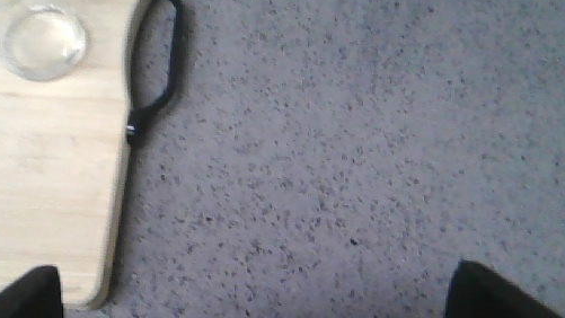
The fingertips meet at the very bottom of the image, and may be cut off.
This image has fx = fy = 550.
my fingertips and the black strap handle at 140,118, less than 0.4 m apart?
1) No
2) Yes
2) Yes
